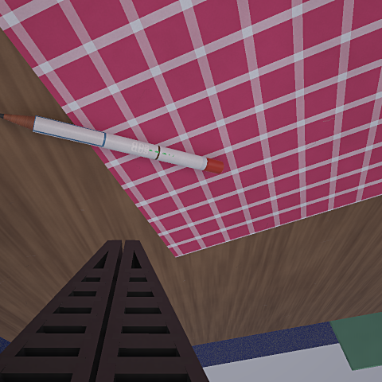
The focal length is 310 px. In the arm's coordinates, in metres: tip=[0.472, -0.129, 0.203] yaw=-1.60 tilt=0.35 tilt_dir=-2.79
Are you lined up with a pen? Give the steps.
Pen: at (113, 142)
Spot straight below the gripper: (112, 57)
Offset right in the image ~ -0.006 m
Offset up in the image ~ -0.046 m
Image right, in the arm's axes = (cos(yaw), sin(yaw)) = (cos(-1.60), sin(-1.60)) = (-0.029, -1.000)
Image up, in the arm's axes = (-sin(yaw), cos(yaw)) = (1.000, -0.029)
Move = offset right * image right + offset up * image up = -0.006 * (-0.029, -1.000) + (-0.046) * (1.000, -0.029) = (-0.046, 0.007) m
Goal = tip + move = (0.472, -0.129) + (-0.046, 0.007) = (0.426, -0.122) m
Distance to move = sqrt((-0.046)**2 + 0.007**2) = 0.047 m
Lined up (within 0.02 m)? 0.047 >= 0.02, so no
